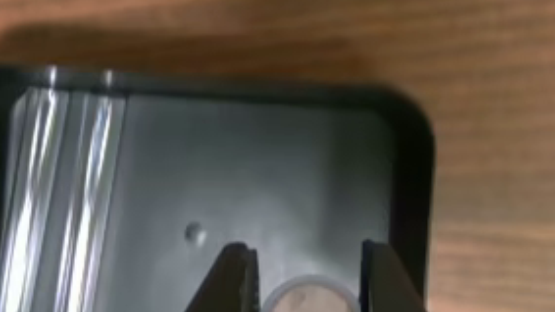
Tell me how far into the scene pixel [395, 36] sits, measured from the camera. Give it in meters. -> Approx. 0.266 m.
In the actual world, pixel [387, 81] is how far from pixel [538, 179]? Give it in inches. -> Approx. 3.0 in.
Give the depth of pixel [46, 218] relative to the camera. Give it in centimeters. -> Approx. 27.8 cm.
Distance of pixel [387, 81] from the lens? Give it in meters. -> Approx. 0.267 m.
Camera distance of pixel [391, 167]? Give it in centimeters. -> Approx. 26.6 cm.
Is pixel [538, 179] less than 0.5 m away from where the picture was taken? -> Yes.
